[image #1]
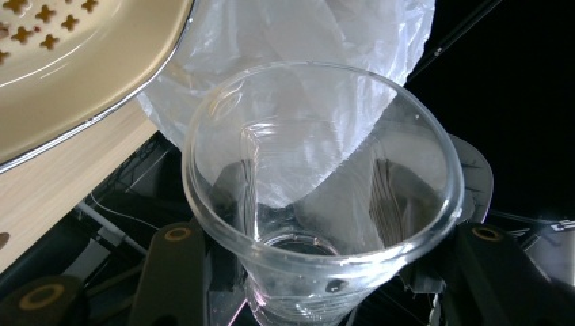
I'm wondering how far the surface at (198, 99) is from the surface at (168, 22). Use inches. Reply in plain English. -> The vector from the surface at (168, 22) to the surface at (198, 99) has a length of 3.0 in.
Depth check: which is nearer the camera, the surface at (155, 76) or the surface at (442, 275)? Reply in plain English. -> Between the surface at (155, 76) and the surface at (442, 275), the one that comes first in depth is the surface at (442, 275).
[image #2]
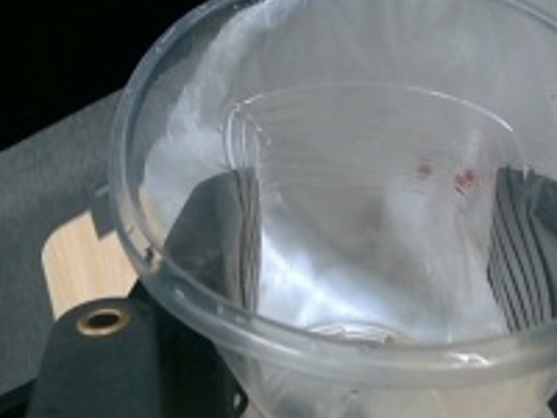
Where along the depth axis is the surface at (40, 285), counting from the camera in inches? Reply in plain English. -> In camera coordinates, the surface at (40, 285) has a depth of 53.8 in.
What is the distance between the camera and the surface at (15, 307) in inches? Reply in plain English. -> Looking through the camera, the surface at (15, 307) is about 53.4 in away.
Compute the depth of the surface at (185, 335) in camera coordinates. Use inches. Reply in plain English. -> The surface at (185, 335) appears at a camera distance of 3.0 in.
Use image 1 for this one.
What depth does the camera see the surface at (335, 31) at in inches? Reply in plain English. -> The depth of the surface at (335, 31) is 7.0 in.
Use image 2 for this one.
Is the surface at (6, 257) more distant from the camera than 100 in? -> no
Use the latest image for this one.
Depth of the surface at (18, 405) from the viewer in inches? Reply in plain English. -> The camera sees the surface at (18, 405) at a depth of 2.8 in.
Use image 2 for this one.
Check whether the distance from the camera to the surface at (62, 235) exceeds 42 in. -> no
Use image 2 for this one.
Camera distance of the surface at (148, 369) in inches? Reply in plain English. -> Relative to the camera, the surface at (148, 369) sits at a depth of 2.5 in.
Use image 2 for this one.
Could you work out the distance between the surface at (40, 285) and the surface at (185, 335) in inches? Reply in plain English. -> The distance separating the surface at (40, 285) and the surface at (185, 335) is roughly 54.8 in.
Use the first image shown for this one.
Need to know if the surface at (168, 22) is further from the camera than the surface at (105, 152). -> no
